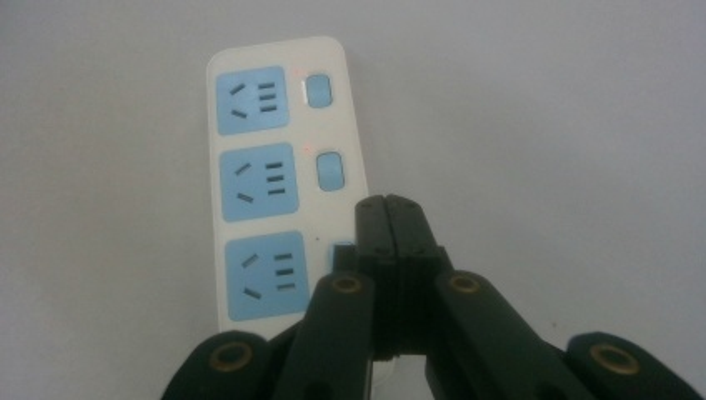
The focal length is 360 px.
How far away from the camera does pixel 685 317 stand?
17.4cm

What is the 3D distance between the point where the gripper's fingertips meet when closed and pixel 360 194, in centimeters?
5.1

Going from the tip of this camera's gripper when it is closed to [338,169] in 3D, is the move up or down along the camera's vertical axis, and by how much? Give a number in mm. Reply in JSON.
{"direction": "up", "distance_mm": 20}

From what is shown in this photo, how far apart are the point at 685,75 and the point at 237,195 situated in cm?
25.7

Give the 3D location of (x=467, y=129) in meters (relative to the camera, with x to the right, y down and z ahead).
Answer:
(0.064, -0.039, 0.200)

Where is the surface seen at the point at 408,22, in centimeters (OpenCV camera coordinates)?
(3.4, -10.8, 21.9)

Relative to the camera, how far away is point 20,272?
0.183 m

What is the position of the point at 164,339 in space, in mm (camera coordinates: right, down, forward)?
(-91, 67, 174)

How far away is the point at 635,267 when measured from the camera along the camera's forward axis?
18.0cm

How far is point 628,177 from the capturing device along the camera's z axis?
19.2cm

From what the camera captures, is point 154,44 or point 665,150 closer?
point 665,150

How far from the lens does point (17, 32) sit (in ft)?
0.727

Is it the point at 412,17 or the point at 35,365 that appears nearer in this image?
the point at 35,365

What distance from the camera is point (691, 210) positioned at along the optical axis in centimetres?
18.7

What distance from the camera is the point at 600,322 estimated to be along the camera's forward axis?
174 mm

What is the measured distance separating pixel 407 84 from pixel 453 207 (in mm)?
76

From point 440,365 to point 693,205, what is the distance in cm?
20.1

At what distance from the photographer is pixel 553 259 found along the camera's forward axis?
0.182 metres

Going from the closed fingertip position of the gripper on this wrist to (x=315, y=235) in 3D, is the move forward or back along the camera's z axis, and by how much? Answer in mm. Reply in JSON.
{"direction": "forward", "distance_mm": 44}

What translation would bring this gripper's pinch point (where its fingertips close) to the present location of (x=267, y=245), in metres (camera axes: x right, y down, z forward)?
(-0.045, 0.013, 0.043)

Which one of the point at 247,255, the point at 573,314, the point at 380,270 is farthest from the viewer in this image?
the point at 573,314

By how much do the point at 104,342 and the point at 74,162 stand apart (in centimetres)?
9.9

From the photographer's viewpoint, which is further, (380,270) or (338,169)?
(338,169)

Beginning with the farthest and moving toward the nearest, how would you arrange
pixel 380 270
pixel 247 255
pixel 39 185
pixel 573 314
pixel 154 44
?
pixel 154 44
pixel 39 185
pixel 573 314
pixel 247 255
pixel 380 270

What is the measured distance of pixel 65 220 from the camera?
0.190 metres

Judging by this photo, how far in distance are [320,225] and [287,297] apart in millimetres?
33

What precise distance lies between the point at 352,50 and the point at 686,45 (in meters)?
0.197
